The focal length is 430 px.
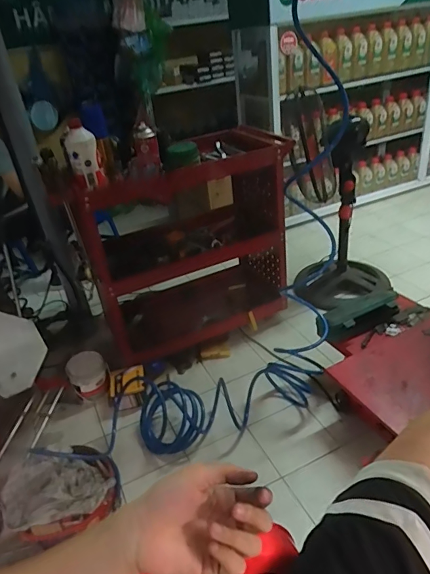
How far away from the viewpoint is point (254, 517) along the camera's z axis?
1.217ft

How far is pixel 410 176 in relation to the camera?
238.7 centimetres

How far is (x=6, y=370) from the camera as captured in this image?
1132 mm

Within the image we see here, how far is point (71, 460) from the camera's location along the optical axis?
1128 mm

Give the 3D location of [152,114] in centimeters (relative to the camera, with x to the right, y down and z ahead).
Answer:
(-36.0, -99.1, 246.7)

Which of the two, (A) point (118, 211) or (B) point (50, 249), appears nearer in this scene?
(B) point (50, 249)

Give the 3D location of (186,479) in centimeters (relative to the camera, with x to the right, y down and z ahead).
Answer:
(-2.5, 17.1, 38.1)

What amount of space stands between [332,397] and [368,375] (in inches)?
6.96

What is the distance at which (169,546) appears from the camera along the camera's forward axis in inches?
14.50

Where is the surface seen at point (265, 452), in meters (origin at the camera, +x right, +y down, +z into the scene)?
(0.144, 0.468, 1.217)

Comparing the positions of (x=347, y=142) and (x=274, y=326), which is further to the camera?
(x=274, y=326)

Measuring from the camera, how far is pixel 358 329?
51.62 inches

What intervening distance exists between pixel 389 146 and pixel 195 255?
145.5 cm

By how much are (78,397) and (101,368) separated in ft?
0.398

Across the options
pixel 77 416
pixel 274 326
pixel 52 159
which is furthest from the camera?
pixel 274 326

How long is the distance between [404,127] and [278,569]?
2234 mm

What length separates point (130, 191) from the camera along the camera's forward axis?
3.924 feet

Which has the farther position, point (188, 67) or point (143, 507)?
point (188, 67)

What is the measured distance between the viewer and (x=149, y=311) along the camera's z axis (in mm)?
1760

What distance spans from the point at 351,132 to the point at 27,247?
56.96 inches

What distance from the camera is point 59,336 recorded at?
1639mm

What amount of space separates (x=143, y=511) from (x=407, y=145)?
7.821 ft

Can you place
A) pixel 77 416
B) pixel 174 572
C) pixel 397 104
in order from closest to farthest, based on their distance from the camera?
pixel 174 572
pixel 77 416
pixel 397 104
